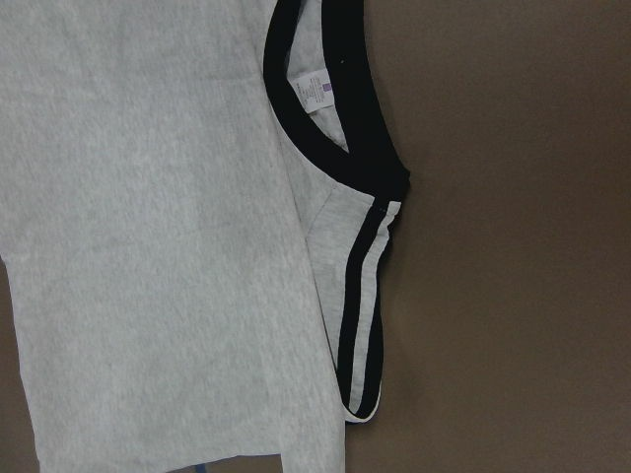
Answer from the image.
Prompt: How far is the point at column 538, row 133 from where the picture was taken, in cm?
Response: 27.2 cm

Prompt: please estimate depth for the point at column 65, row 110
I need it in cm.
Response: 38.3 cm

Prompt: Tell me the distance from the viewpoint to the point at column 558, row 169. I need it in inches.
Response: 10.6 in

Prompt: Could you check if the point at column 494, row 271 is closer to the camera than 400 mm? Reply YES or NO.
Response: YES

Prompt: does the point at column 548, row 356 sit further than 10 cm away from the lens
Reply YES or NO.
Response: YES

